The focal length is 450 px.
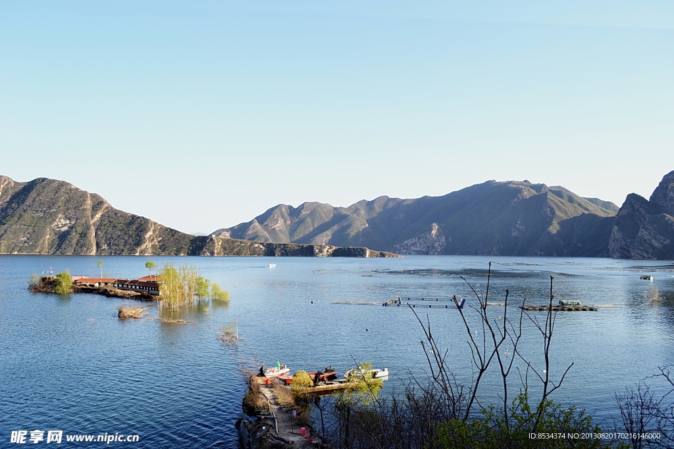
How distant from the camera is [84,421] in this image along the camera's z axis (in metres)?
48.8

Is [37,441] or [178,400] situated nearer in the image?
[37,441]

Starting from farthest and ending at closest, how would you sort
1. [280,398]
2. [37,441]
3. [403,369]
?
[403,369] → [280,398] → [37,441]

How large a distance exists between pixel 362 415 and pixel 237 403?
54.1ft

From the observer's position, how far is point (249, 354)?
76500 millimetres

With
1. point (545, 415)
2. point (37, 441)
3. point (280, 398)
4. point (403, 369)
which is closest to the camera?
point (545, 415)

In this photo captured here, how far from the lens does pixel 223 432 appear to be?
4681 centimetres

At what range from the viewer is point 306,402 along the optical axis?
5531cm

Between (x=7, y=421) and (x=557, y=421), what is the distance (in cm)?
5450

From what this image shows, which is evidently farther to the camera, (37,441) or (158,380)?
(158,380)

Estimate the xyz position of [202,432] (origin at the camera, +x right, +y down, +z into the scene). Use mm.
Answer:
(-13973, 21660, 46500)

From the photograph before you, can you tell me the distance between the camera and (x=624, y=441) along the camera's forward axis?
39.4 m

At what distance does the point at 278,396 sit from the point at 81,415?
22.0 metres

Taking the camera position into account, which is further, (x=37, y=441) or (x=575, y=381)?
(x=575, y=381)

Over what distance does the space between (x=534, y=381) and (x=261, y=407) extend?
38.1 meters

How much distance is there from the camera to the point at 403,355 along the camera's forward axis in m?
75.6

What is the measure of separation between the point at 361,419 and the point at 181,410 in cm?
2134

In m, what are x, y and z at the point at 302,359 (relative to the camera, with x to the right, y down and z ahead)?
(-5.64, 22.01, 73.06)

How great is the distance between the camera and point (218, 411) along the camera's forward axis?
51.9 m

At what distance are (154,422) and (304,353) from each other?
1249 inches

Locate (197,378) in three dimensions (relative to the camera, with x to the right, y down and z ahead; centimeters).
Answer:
(-1984, 2184, 6353)

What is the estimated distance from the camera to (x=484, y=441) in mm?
30703

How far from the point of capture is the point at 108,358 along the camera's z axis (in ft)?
241
